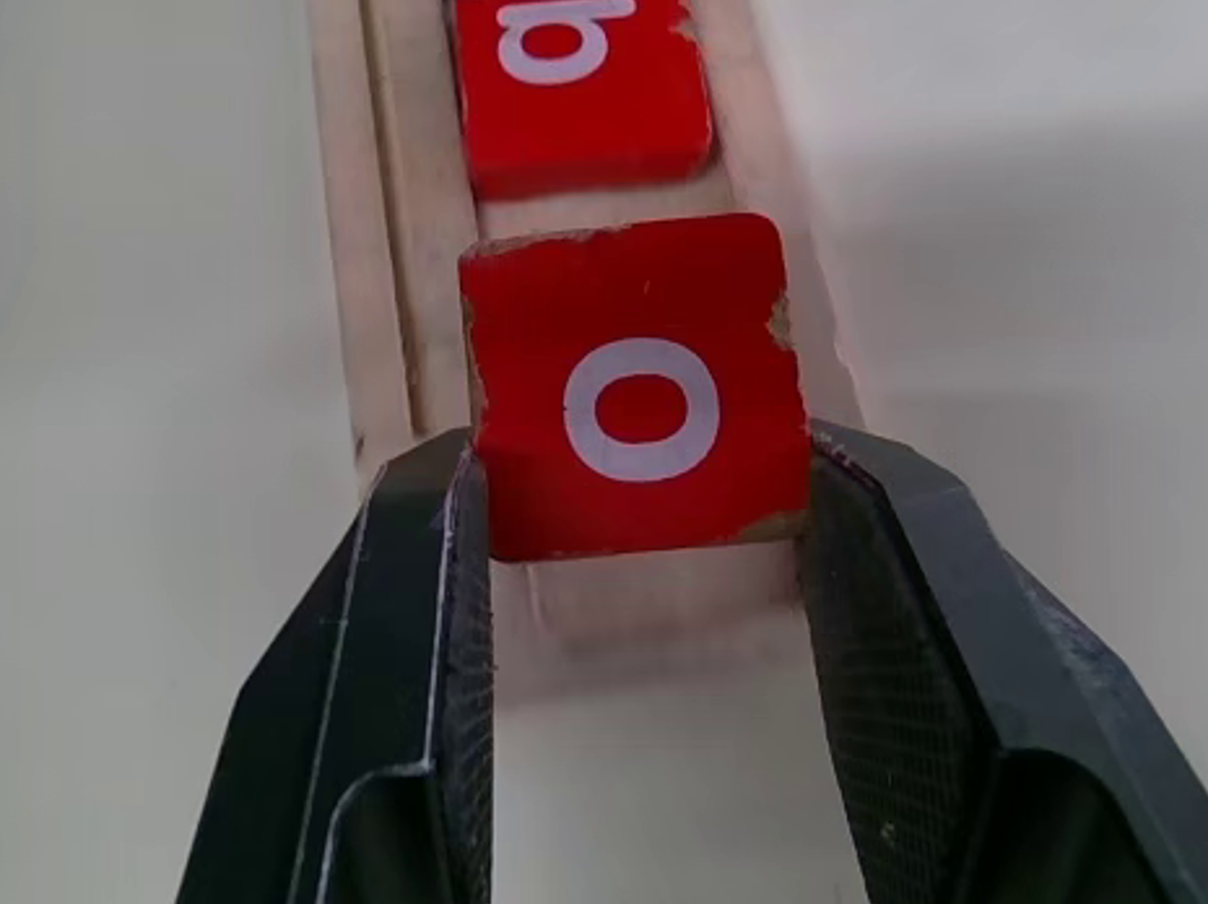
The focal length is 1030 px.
1. The red block at 640,409: how wide, in millimetres? Tell me briefly.
About 30 millimeters, judging by the image.
2. Estimate the camera's range to the red block at 640,409. [millimetres] Answer in a sentence.
It's about 94 millimeters away.
